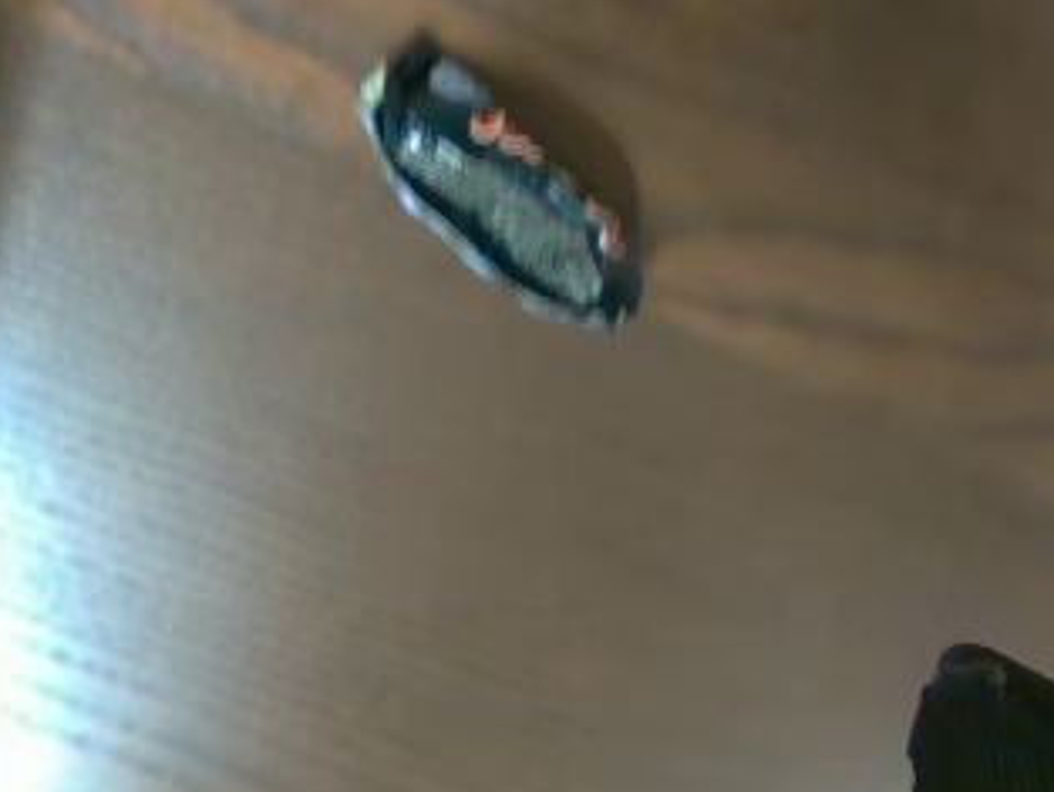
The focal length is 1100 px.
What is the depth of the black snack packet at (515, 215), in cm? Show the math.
True size: about 8.2 cm
Edge pixels: (372, 75), (620, 318)
Size in pixels = sqrt((620 - 372)^2 + (318 - 75)^2) = 347 px
Depth = focal length * true size / size in pixels = 1100 * 8.2 / 347 = 26.0 cm
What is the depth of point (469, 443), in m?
0.285
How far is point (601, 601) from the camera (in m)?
0.296
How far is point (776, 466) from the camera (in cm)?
29.5
